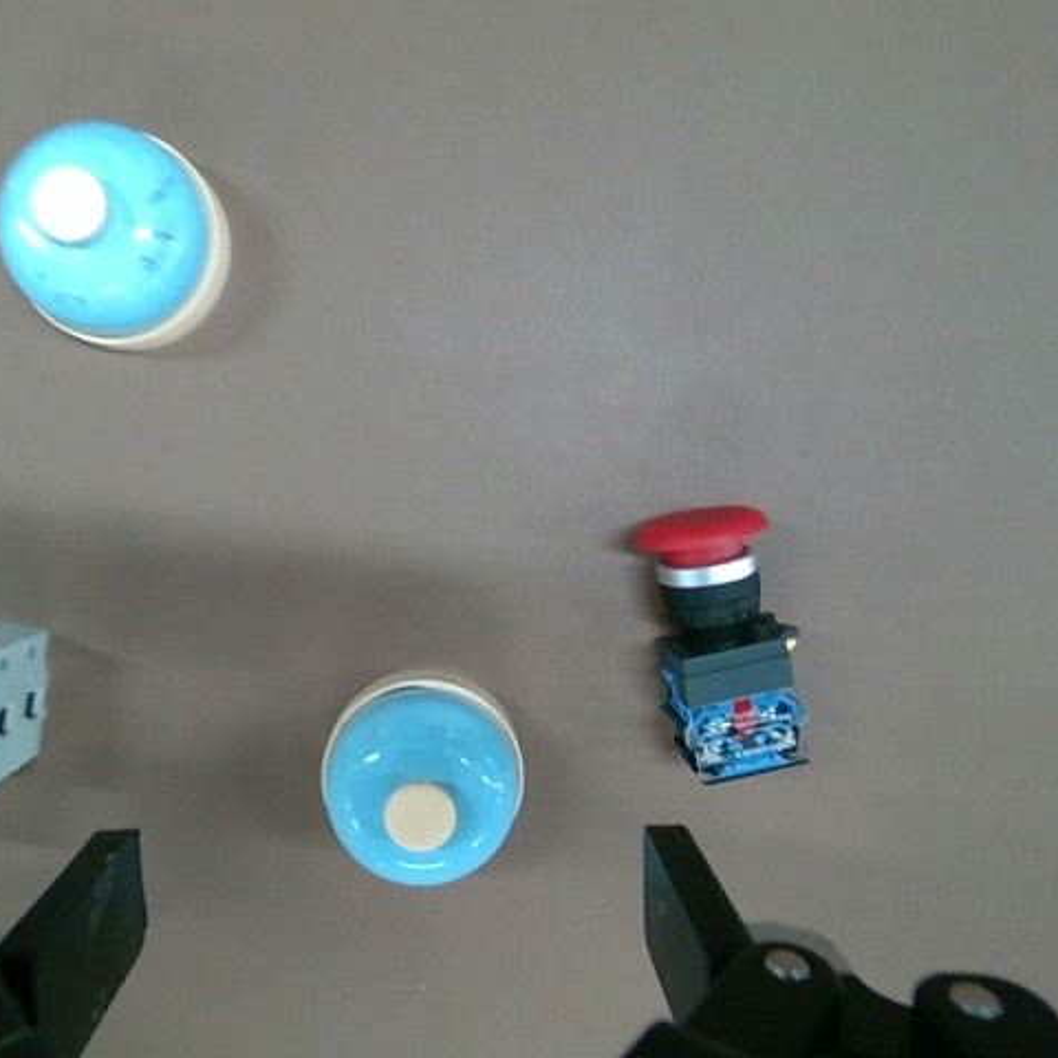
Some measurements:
Quick one: depth of the cream button in cm? Number only. -> 23.9
To pick up the cream button, how wide is it across in cm? Number only. -> 2.0
